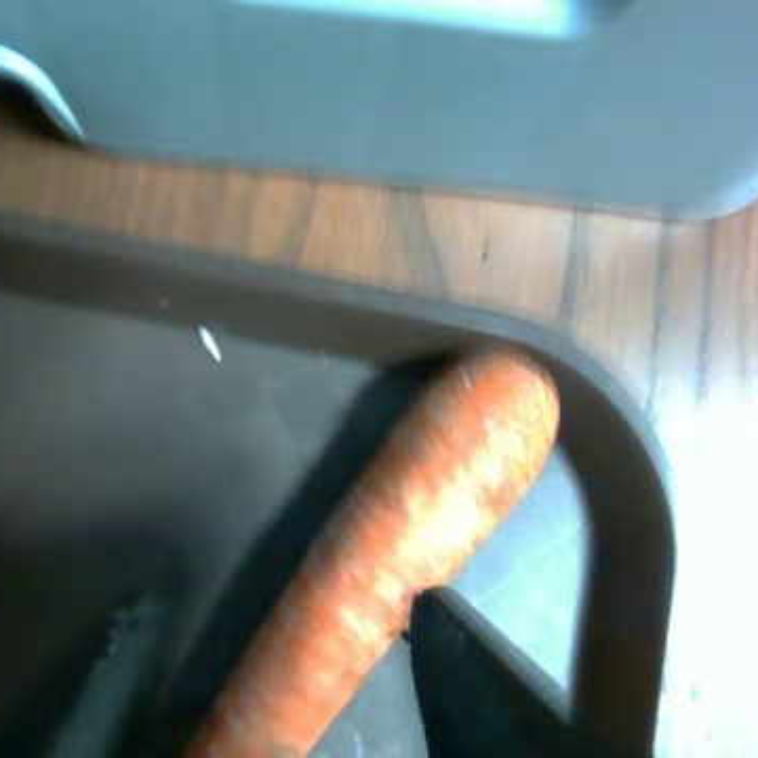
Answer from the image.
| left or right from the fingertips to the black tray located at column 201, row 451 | left |
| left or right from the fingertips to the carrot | right |
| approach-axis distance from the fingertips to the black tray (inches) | 2 |
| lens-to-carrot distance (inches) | 5 |
